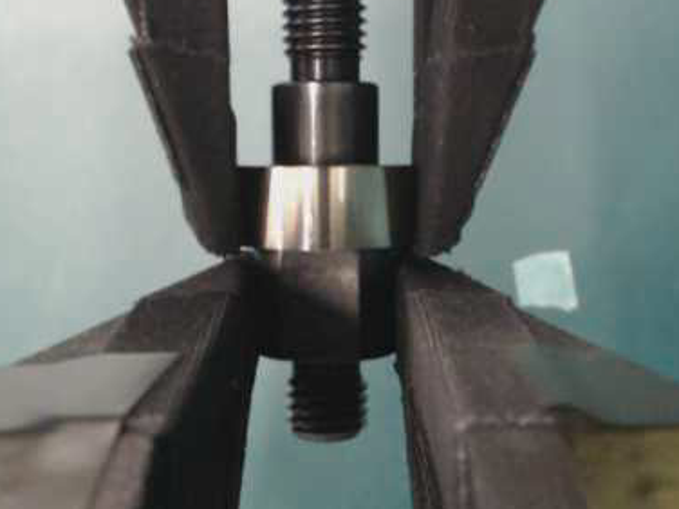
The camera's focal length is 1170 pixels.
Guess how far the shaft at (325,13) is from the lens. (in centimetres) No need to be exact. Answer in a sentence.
The shaft at (325,13) appears at a camera distance of 15 cm.
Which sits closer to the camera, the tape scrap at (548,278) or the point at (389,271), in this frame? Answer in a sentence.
Of the tape scrap at (548,278) and the point at (389,271), the shallower in depth is the point at (389,271).
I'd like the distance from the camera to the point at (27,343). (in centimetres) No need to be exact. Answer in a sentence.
The photo places the point at (27,343) at a depth of 25 cm.
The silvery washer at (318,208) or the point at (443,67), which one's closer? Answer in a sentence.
Weighing the point at (443,67) against the silvery washer at (318,208) for camera distance, the nearer is the point at (443,67).
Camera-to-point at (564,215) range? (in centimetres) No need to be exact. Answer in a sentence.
Seen from the camera, the point at (564,215) lies at a depth of 24 cm.
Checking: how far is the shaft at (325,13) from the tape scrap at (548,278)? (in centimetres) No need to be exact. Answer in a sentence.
Measured in 3D, the distance from the shaft at (325,13) to the tape scrap at (548,278) is 10 cm.
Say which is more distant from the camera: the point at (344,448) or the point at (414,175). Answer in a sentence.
Measured from the camera, the farther of the point at (344,448) and the point at (414,175) is the point at (344,448).
